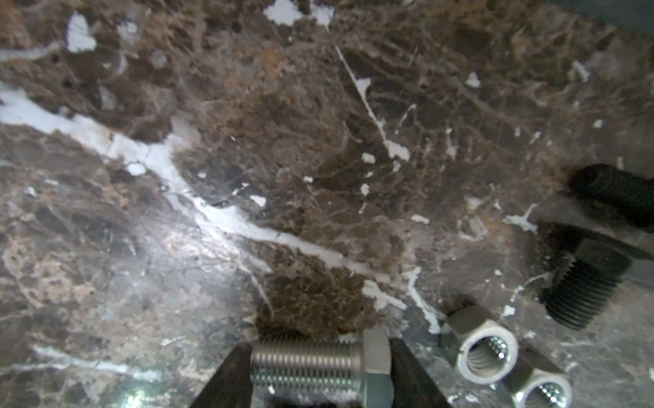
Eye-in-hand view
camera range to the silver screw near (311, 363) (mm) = 88
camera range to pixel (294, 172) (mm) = 91
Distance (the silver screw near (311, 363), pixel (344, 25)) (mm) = 107
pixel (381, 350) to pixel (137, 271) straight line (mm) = 91
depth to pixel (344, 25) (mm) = 84
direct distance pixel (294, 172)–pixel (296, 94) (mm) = 25
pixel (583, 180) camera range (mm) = 97
